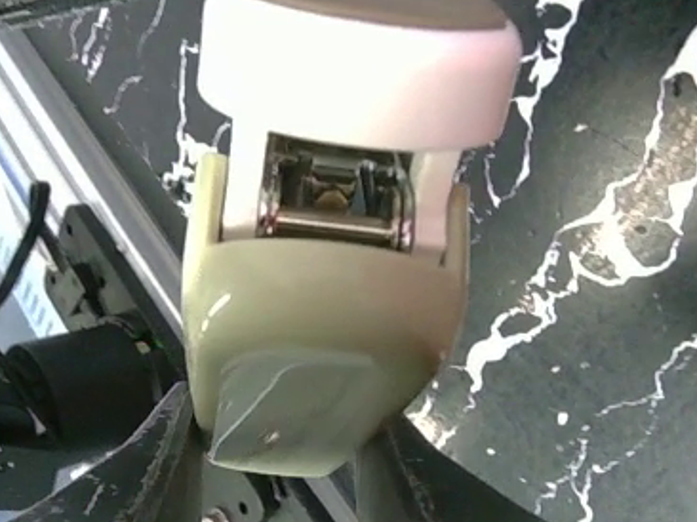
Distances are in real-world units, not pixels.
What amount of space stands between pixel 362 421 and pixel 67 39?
14.13 inches

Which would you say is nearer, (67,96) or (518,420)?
(518,420)

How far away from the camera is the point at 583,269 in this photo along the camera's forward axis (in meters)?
0.219

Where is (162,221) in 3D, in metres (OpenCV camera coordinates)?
(-0.090, -0.019, 0.358)

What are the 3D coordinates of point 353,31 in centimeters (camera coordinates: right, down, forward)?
(0.0, -2.1, 7.0)

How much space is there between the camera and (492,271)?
0.239 m

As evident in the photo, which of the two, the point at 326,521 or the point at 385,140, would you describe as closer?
the point at 385,140

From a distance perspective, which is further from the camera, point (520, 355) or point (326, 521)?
point (326, 521)

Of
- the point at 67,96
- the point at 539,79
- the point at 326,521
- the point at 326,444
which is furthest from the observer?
the point at 67,96

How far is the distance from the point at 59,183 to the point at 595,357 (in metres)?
0.312

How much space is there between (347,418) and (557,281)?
141 millimetres

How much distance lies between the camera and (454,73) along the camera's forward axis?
0.072 meters

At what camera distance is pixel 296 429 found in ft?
0.334

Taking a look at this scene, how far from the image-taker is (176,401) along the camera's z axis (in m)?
0.127

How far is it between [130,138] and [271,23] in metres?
0.314

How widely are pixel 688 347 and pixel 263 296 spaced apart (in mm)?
158

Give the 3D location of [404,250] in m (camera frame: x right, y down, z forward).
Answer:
(0.006, -0.001, 0.086)

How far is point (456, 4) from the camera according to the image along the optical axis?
3.12 inches

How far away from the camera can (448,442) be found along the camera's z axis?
25.9 centimetres

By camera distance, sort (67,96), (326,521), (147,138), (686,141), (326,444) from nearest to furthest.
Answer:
(326,444) < (686,141) < (326,521) < (147,138) < (67,96)

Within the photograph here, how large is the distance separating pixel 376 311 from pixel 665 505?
0.167m

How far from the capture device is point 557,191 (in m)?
0.222

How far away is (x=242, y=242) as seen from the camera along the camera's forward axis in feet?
0.263
